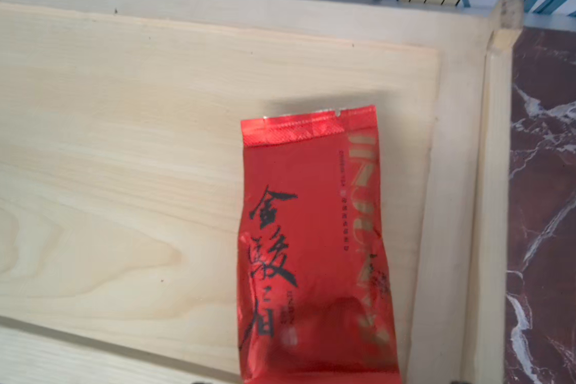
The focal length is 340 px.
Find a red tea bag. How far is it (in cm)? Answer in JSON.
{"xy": [317, 343], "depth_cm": 11.3}
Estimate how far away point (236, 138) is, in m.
0.158
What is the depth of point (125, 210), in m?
0.154
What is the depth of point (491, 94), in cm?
14.0
